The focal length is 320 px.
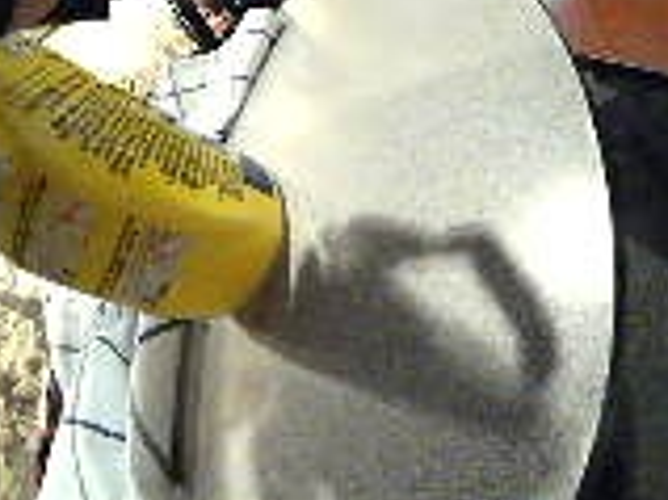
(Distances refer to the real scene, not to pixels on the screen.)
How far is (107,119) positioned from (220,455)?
0.342 feet

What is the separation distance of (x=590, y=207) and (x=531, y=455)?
36 mm

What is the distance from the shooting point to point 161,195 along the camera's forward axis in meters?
0.068

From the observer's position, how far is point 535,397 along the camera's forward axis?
3.6 centimetres

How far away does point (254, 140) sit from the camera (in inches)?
6.81

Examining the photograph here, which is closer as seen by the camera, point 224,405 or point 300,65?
point 224,405

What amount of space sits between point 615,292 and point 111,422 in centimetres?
23.3

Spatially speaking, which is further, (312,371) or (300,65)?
(300,65)

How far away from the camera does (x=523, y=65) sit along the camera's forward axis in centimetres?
5.4

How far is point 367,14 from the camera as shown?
12.8 centimetres

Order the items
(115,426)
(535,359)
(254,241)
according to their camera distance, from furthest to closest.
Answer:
(115,426) → (254,241) → (535,359)

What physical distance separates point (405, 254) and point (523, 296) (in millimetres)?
26

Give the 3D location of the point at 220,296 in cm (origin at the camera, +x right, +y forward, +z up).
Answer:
(-3.4, 9.3, -1.4)

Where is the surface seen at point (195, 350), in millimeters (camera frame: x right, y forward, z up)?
(-62, 134, -45)

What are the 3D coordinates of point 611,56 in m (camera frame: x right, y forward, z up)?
(0.340, 0.254, 0.231)

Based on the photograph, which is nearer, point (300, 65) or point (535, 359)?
point (535, 359)

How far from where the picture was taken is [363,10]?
0.442ft

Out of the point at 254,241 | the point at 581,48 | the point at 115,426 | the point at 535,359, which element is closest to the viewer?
the point at 535,359

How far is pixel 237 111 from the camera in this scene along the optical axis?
0.761ft

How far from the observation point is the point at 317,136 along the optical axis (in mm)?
115

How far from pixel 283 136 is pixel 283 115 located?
2.1 cm

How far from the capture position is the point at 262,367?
9.1 centimetres

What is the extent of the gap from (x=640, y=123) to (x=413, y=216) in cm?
89.3
